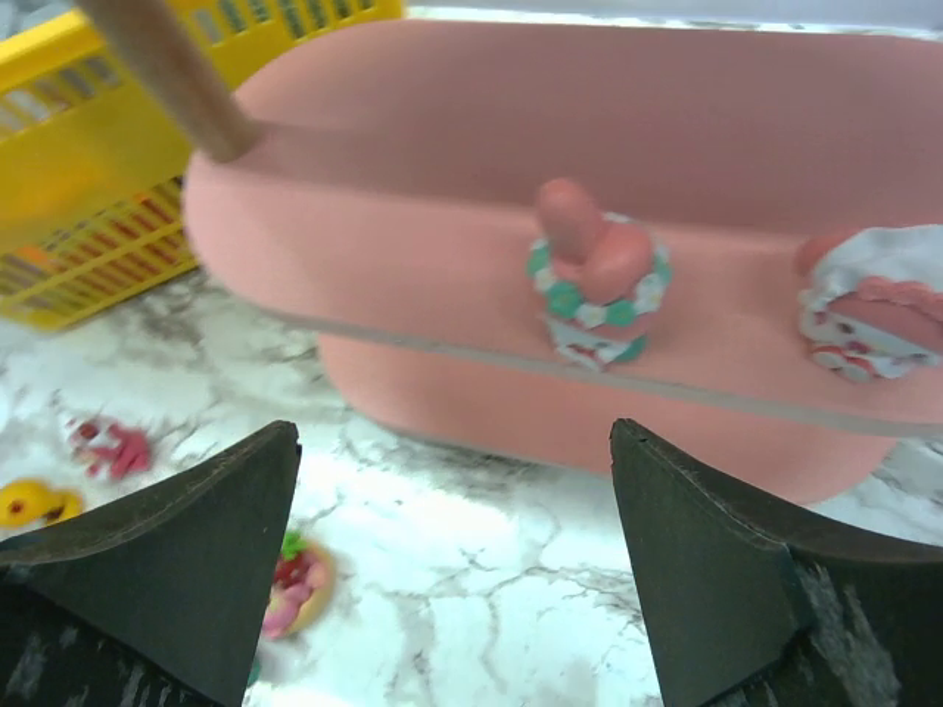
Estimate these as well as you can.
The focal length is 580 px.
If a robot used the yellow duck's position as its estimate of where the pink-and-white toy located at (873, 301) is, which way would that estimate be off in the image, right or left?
left
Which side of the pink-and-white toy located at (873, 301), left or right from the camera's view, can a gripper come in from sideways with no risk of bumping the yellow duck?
right
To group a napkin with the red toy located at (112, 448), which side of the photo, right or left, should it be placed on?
left
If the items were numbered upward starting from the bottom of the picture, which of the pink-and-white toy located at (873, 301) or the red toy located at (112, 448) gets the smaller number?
the red toy
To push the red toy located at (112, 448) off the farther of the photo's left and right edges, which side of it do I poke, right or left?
left
